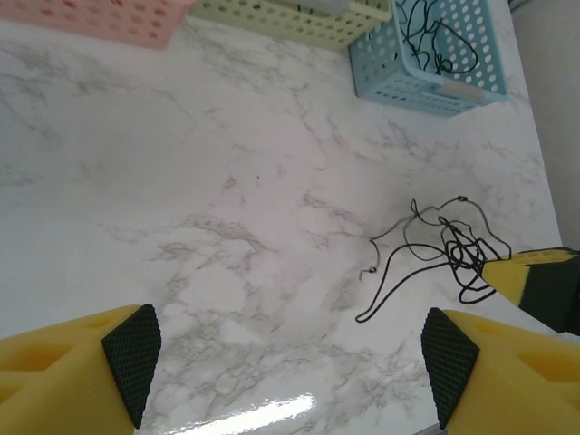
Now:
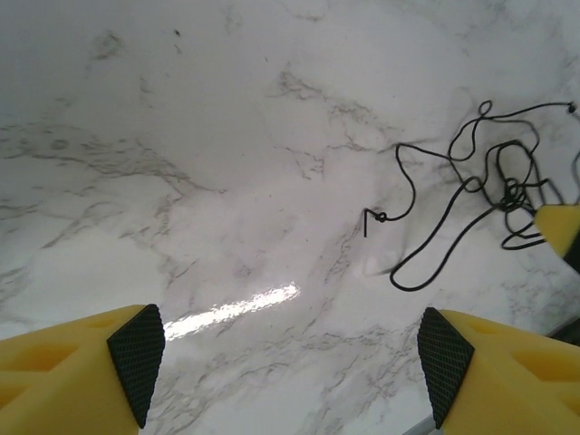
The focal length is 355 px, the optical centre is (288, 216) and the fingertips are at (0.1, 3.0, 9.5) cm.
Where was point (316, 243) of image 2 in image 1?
[325, 286]
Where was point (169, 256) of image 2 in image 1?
[249, 281]
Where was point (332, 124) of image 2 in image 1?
[331, 220]
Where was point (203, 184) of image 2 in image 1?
[266, 246]
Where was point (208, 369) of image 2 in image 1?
[265, 352]
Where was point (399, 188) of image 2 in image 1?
[373, 258]
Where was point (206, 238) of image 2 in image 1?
[266, 275]
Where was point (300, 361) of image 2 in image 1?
[317, 360]
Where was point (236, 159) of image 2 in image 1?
[282, 235]
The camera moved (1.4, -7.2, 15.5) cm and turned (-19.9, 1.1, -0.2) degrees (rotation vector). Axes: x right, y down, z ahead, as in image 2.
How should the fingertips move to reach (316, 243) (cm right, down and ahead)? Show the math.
Match in image 1: (325, 286)
Lens distortion: small
Without the rotation = (325, 286) rotated by (19.9, -1.1, 0.2) degrees = (318, 161)
Shift in y = 161 - 243 = -82 px
Pixels from centre = 161 - 216 = -55 px
Depth = (focal length * move down - pixels from centre * move ahead) / shift = (355 * (-7.2) - (-55) * 15.5) / (-82) = (-2556 - (-852.5)) / (-82) = -1703.5 / (-82) = 20.8 cm
Right of the camera = (x - centre x) * depth / focal length = (316 - 288) * 20.8 / 355 = 1.6 cm
Down from the camera = (y - centre y) * depth / focal length = (243 - 216) * 20.8 / 355 = 1.6 cm
Offset = (right, down, depth) - fingertips = (1.6, 1.6, 20.8) - (0.1, 3.0, 9.5) = (1.5, -1.4, 11.3) cm
Between the fingers? no
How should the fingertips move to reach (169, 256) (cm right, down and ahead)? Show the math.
Match in image 1: (249, 281)
Lens distortion: small
Without the rotation = (249, 281) rotated by (19.9, -1.1, 0.2) degrees = (242, 156)
Shift in y = 156 - 256 = -100 px
Pixels from centre = 156 - 216 = -60 px
Depth = (focal length * move down - pixels from centre * move ahead) / shift = (355 * (-7.2) - (-60) * 15.5) / (-100) = (-2556 - (-930)) / (-100) = -1626 / (-100) = 16.3 cm
Right of the camera = (x - centre x) * depth / focal length = (169 - 288) * 16.3 / 355 = -5.5 cm
Down from the camera = (y - centre y) * depth / focal length = (256 - 216) * 16.3 / 355 = 1.8 cm
Offset = (right, down, depth) - fingertips = (-5.5, 1.8, 16.3) - (0.1, 3.0, 9.5) = (-5.6, -1.2, 6.8) cm
Between the fingers? no
